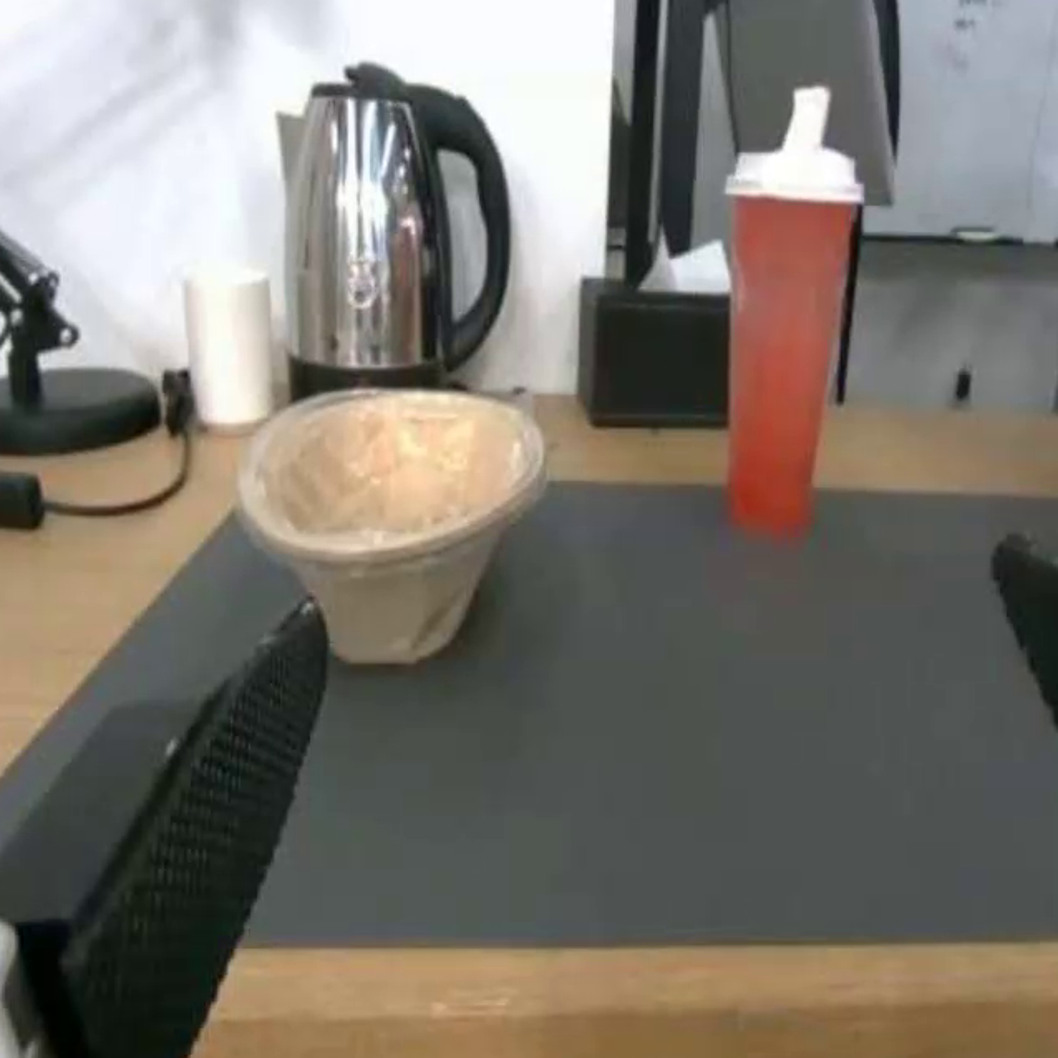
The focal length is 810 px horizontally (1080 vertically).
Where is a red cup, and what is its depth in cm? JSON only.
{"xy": [790, 242], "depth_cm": 49.7}
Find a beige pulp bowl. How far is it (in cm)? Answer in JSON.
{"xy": [382, 491], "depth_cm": 48.8}
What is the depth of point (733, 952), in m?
0.254
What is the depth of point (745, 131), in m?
1.974
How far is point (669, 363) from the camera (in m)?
0.766
